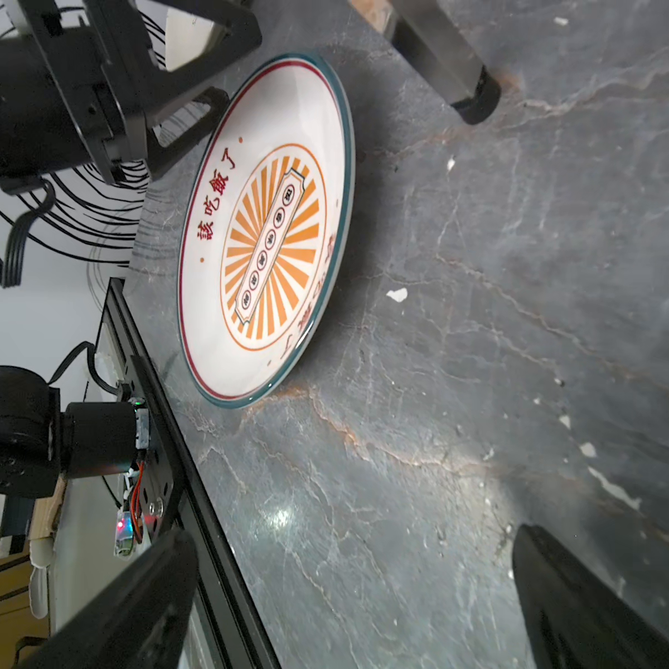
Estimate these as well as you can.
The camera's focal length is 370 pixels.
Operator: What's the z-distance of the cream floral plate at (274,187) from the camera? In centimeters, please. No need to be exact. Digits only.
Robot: 24
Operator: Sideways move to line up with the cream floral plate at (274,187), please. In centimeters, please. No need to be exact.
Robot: 5 left
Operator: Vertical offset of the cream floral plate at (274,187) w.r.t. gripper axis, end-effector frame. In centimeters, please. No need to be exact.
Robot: 6 up
